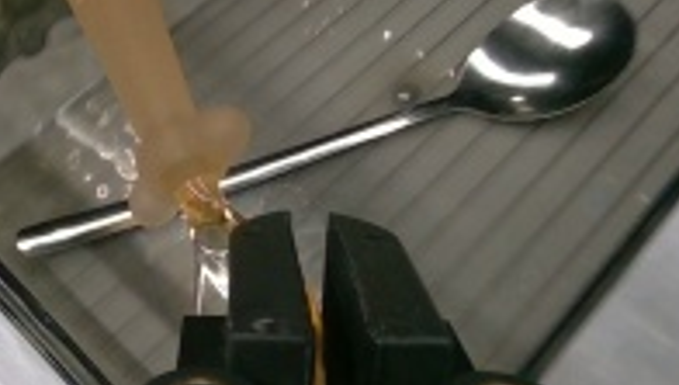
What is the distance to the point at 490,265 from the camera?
0.680 feet

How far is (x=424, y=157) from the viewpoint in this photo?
0.737ft

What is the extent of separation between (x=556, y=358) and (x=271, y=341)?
140 mm

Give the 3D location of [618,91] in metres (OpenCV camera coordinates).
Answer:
(0.082, -0.030, 0.241)

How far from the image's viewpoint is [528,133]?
0.231 m

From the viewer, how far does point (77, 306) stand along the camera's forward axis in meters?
0.192

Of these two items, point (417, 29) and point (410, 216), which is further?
point (417, 29)

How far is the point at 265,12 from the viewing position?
9.93 inches

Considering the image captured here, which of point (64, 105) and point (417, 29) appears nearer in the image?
point (64, 105)

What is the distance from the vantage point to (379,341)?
7.2 cm

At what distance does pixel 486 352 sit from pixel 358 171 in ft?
0.202

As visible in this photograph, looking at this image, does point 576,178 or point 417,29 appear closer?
point 576,178

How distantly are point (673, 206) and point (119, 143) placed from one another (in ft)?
0.516

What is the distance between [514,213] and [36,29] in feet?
0.491

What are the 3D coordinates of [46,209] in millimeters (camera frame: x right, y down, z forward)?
(-84, 5, 208)

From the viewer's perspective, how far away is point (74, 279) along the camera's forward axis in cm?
19.7

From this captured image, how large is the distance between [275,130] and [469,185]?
58 mm

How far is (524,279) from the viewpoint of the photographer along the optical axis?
206 mm

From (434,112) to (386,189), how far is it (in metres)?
0.031

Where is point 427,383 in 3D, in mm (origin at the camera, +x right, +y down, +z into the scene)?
(8, 18, 72)

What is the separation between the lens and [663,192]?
221 mm
